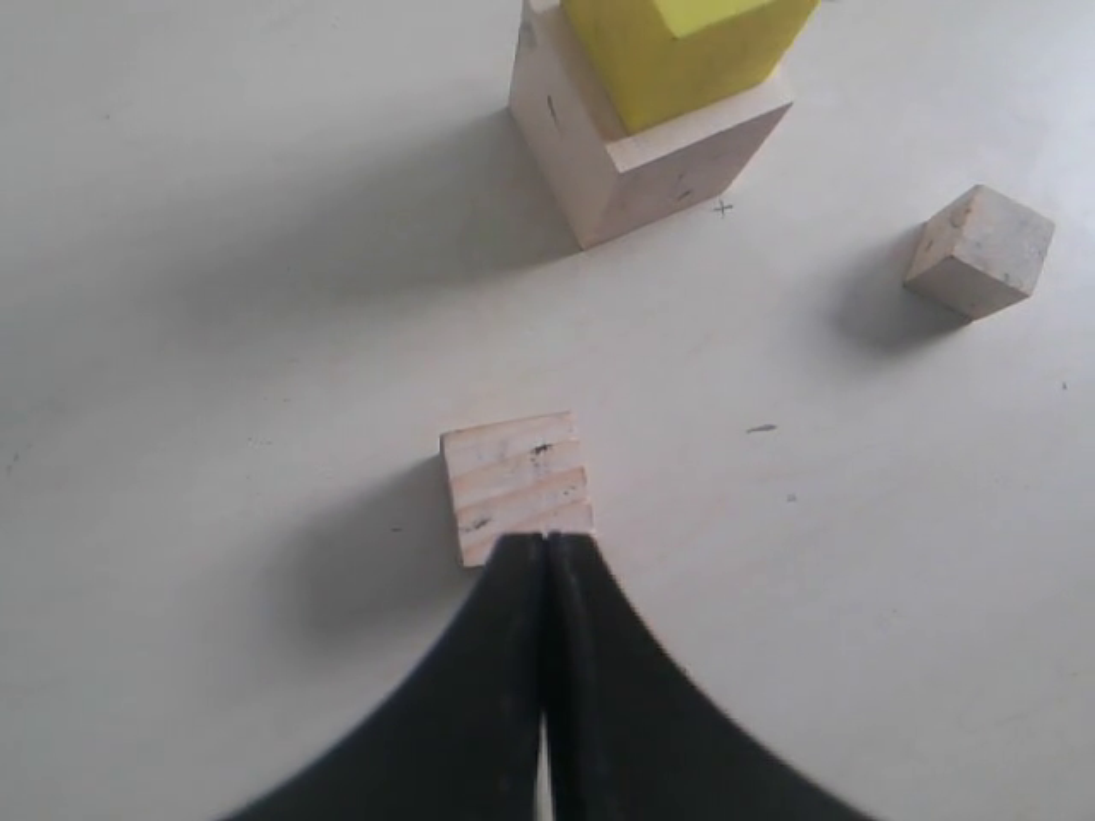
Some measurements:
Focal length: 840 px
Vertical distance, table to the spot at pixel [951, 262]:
33 millimetres
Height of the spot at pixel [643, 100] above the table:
98 millimetres
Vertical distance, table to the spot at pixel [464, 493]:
49 millimetres
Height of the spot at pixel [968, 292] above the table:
20 millimetres
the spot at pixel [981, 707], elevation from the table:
0 millimetres
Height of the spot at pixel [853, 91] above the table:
0 millimetres
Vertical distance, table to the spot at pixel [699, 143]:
75 millimetres
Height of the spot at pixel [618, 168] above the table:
77 millimetres
